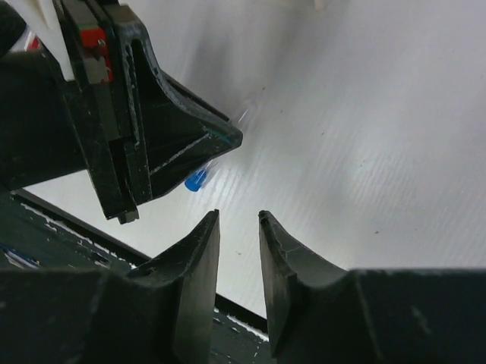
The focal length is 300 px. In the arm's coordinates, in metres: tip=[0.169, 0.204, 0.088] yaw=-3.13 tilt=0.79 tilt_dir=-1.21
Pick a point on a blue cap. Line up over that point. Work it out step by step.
Blue cap: pixel (194, 182)
Spot straight below the gripper: (273, 189)
Offset right in the picture ≈ -0.064 m
Offset up in the picture ≈ 0.004 m
Picture right, in the arm's axes = (cos(yaw), sin(yaw)) = (cos(-3.13), sin(-3.13)) = (-1.000, -0.012)
Picture up, in the arm's axes = (-sin(yaw), cos(yaw)) = (0.012, -1.000)
Move = offset right × picture right + offset up × picture up = -0.064 × (-1.000, -0.012) + 0.004 × (0.012, -1.000) = (0.064, -0.003) m
New position = tip + move = (0.169, 0.204) + (0.064, -0.003) = (0.233, 0.201) m
Distance to move = √(0.064² + (-0.003)²) = 0.064 m
Lined up already (within 0.02 m)? 0.064 ≥ 0.02, so no
